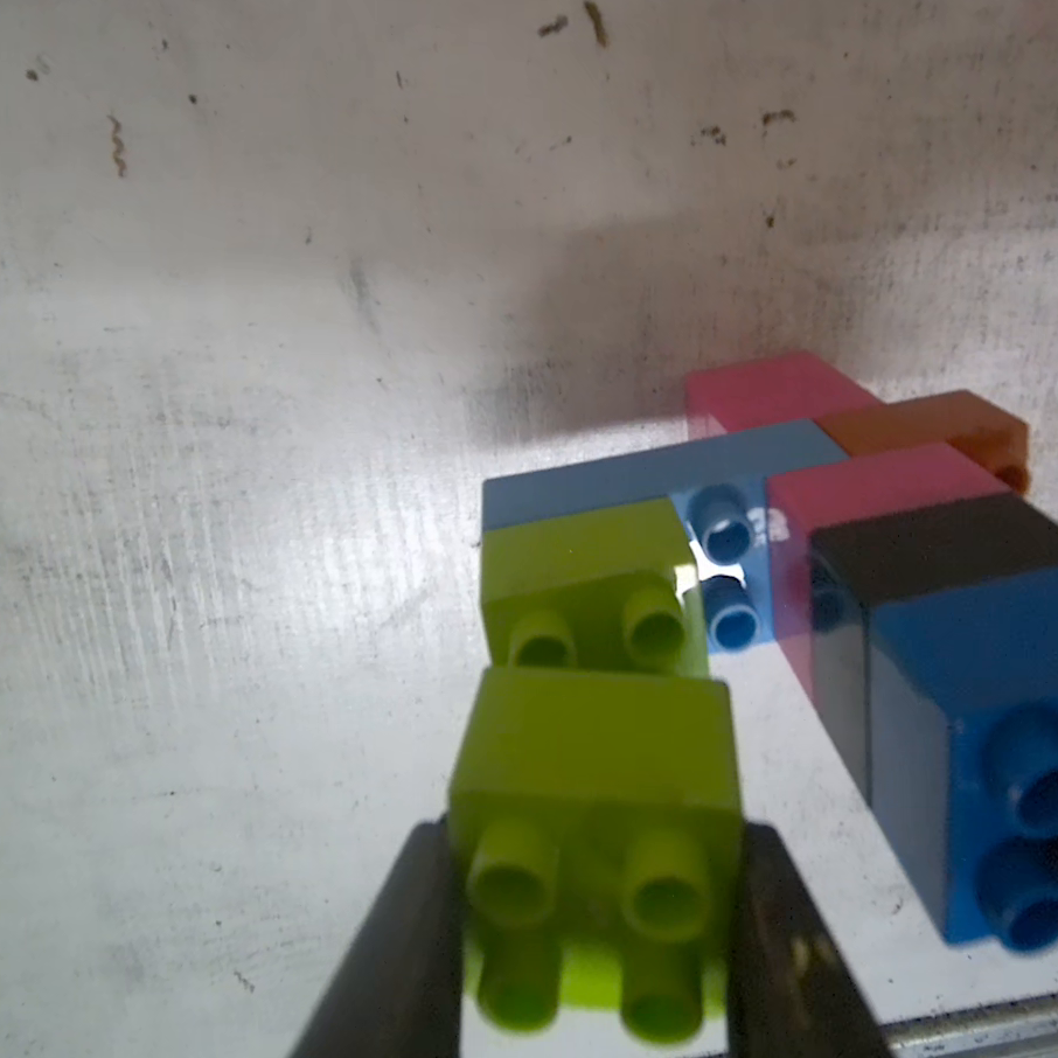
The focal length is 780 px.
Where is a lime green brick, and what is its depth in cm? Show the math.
Location: (594, 778)
Endpoints: (453, 845), (738, 864)
Size in the image = √((738 - 453)² + (864 - 845)²) = 286 px
Actual size ≈ 3.1 cm
Distance = focal length × actual size / size in the image = 780 × 3.1 / 286 = 8.5 cm
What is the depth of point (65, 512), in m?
0.174
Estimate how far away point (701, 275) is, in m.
0.176
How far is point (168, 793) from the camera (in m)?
0.200
